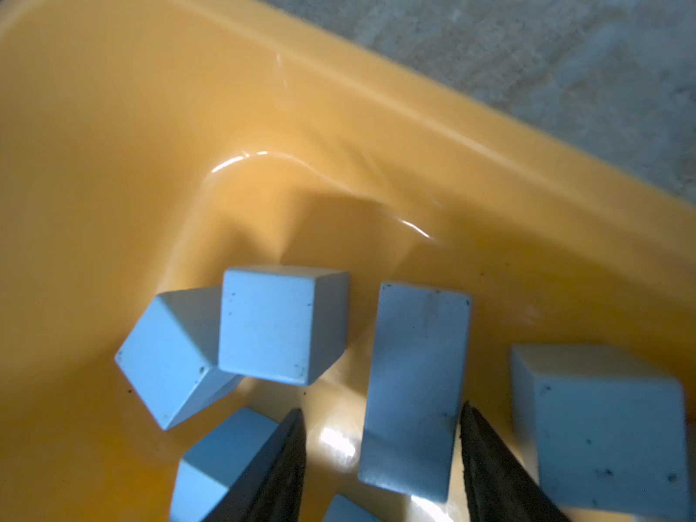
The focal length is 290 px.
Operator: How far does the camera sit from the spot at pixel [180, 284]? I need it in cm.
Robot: 13.4
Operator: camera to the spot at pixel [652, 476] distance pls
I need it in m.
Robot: 0.057
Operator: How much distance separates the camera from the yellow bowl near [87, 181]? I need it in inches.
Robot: 4.2
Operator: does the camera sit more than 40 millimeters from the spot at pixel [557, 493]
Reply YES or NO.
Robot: YES
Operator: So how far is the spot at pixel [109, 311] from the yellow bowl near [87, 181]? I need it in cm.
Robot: 5.5
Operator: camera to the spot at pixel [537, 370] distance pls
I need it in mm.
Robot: 68
